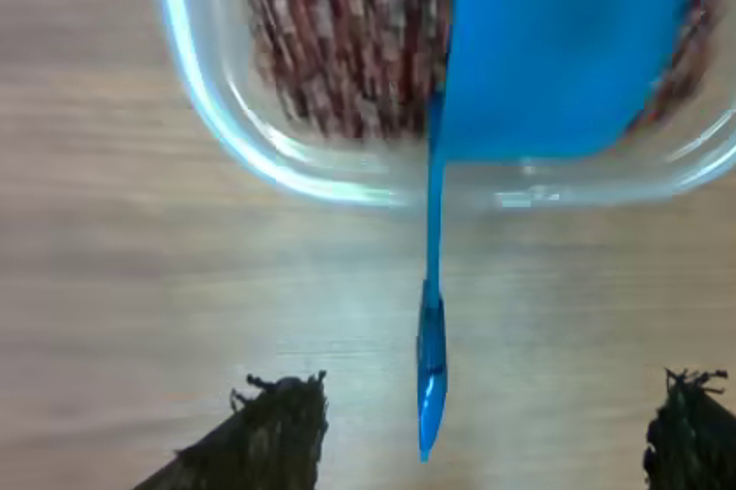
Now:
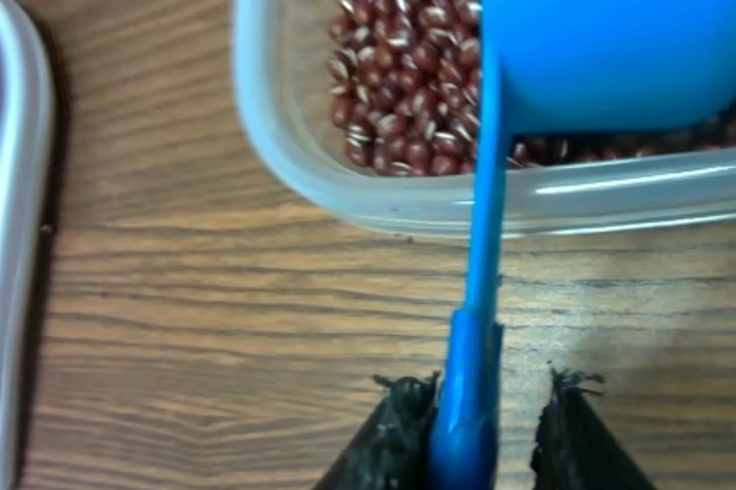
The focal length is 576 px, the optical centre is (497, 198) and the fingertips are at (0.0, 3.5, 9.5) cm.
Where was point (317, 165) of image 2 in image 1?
[266, 144]
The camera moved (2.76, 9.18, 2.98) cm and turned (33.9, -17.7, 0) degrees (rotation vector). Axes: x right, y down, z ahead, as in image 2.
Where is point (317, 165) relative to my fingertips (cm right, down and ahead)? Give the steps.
In image 1: (266, 144)
Lens distortion: small
With the camera's turn undone = (266, 144) rotated by (-33.9, 17.7, 0) degrees = (444, 504)
Shift in y = 504 − 165 = 339 px
Pixels from centre = 504 − 198 = 306 px
Depth = (focal length × move down − pixels from centre × move ahead) / shift = (576 × 9.18 − 306 × 2.98) / 339 = (5287.68 − 911.88) / 339 = 4375.8 / 339 = 12.9 cm
Right of the camera = (x − centre x) × depth / focal length = (317 − 497) × 12.9 / 576 = -4.0 cm
Down from the camera = (y − centre y) × depth / focal length = (165 − 198) × 12.9 / 576 = -0.7 cm
Offset = (right, down, depth) − fingertips = (-4.0, -0.7, 12.9) − (0.0, 3.5, 9.5) = (-4.0, -4.2, 3.4) cm
Between the fingers? no
